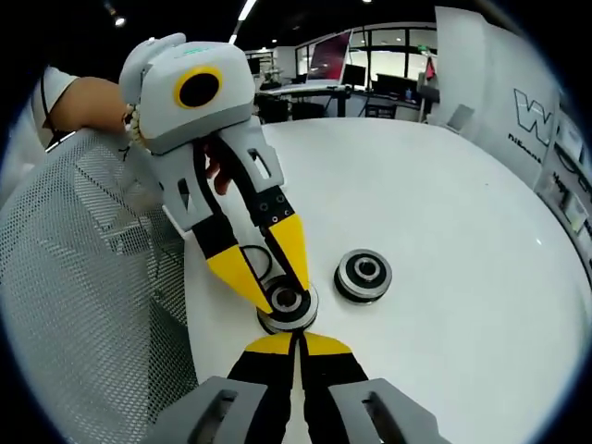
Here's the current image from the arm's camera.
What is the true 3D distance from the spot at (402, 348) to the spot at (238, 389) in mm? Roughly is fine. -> Just about 117 mm.
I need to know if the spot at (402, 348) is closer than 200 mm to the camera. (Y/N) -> Y
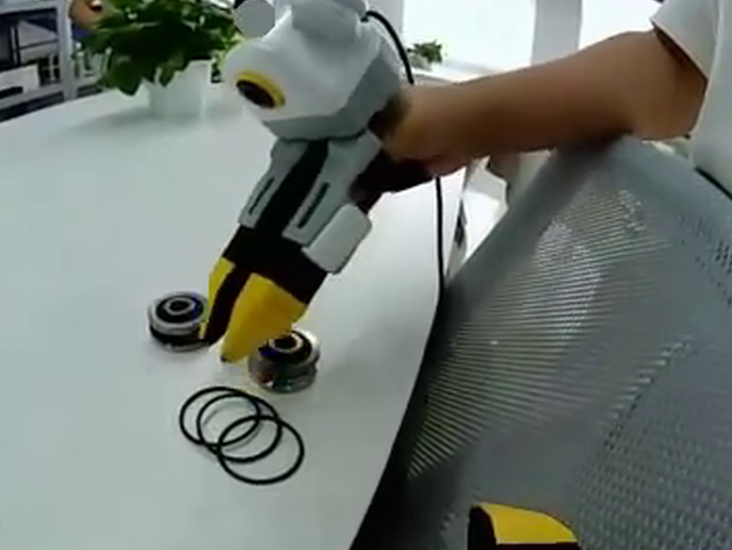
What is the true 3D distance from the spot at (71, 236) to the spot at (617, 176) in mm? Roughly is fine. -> Just about 463 mm.
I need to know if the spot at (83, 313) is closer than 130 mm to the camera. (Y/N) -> N
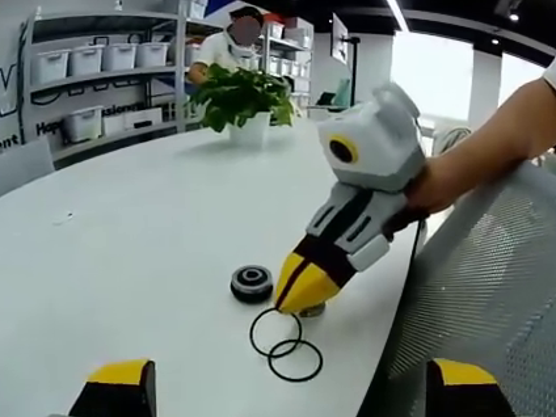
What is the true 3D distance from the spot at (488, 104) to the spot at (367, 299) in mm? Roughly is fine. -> Just about 5871 mm.
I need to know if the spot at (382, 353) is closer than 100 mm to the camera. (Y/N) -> N
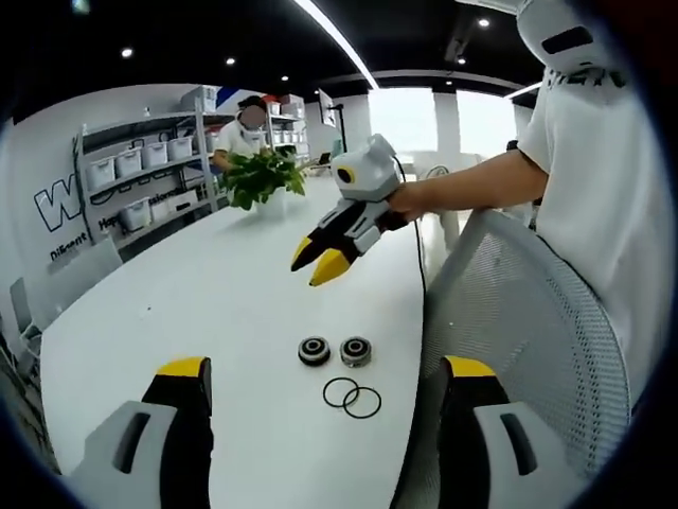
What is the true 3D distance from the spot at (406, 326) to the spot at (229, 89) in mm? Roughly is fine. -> Just about 4194 mm.
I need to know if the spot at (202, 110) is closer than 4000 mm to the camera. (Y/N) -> Y
